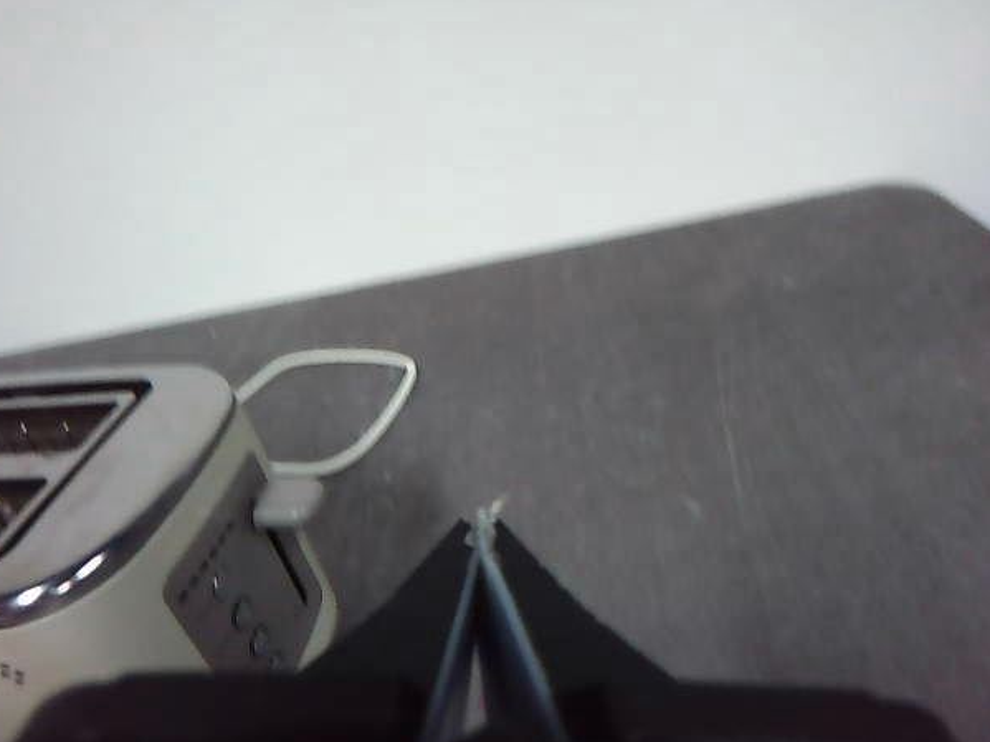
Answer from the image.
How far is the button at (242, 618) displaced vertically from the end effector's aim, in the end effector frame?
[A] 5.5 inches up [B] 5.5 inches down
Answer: B
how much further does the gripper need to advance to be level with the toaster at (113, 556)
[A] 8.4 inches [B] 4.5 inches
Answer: B
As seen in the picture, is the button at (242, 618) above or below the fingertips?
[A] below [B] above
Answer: A
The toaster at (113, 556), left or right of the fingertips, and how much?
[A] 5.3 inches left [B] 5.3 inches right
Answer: A
